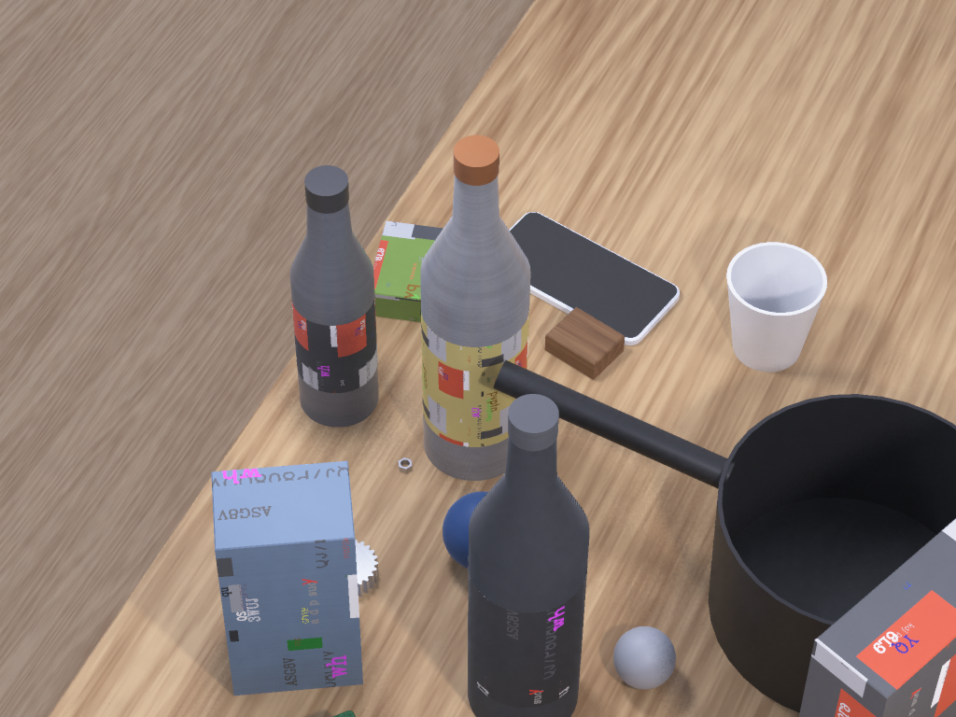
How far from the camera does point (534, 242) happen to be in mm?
1884

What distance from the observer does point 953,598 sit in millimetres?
1327

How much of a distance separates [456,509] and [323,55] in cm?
184.4

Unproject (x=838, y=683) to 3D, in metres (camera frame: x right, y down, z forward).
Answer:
(0.201, 0.182, 1.315)

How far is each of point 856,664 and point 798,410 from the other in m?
0.37

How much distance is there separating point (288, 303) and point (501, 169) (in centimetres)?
117.4

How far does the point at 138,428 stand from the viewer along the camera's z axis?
116.20 inches

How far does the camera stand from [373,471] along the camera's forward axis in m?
1.74

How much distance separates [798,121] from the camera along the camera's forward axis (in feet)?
6.53

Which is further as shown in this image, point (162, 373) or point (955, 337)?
point (162, 373)

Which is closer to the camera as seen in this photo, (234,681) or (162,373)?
(234,681)

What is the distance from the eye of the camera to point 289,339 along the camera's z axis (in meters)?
3.05

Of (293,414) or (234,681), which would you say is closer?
(234,681)

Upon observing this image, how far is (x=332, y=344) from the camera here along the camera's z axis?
1.70m

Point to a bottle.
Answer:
[527, 578]

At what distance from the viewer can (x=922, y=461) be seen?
5.467ft

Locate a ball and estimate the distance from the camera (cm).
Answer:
(644, 657), 159.0 cm

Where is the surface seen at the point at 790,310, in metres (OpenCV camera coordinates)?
(0.241, -0.037, 1.821)

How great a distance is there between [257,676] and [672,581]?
30.5cm
